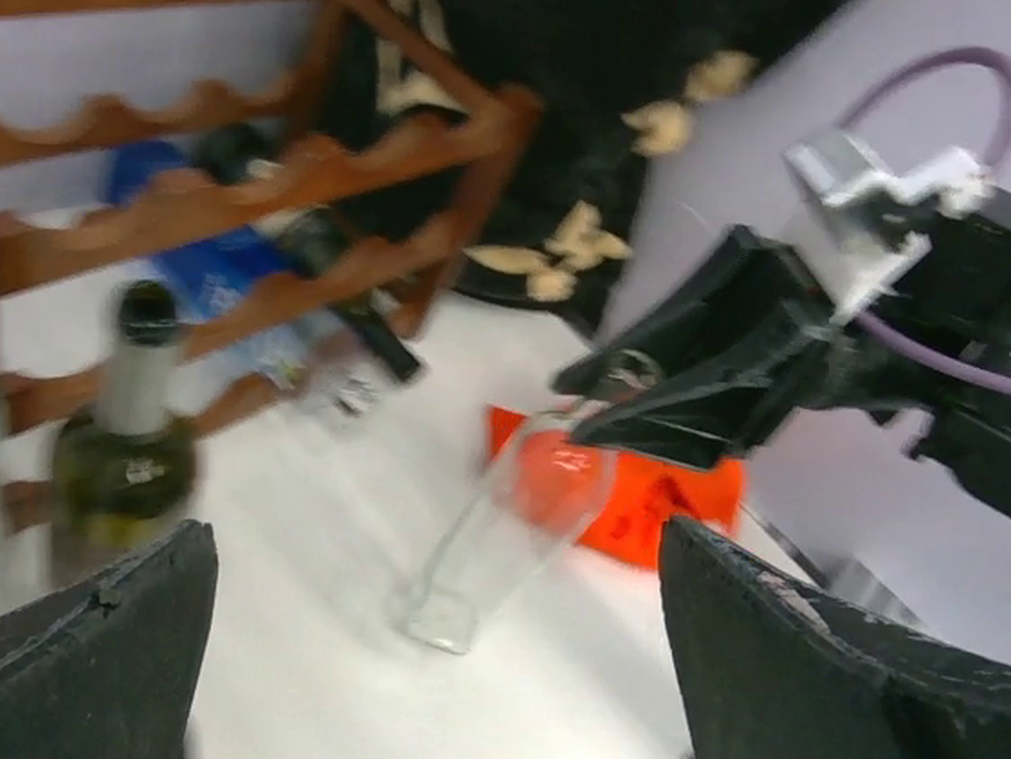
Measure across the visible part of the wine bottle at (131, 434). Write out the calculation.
True span ≈ 5.9 cm
Opposite edges: (58, 434), (193, 434)
Span in the image = 193 − 58 = 135 px
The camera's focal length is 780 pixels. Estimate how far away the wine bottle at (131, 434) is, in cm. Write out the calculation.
Distance = focal length × true span / span in the image = 780 × 5.9 / 135 = 34.1 cm
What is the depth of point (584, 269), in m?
0.812
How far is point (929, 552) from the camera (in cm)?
77.9
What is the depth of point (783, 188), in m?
0.732
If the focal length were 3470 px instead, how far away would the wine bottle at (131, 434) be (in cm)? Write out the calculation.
Distance = focal length × true span / span in the image = 3470 × 5.9 / 135 = 151.7 cm
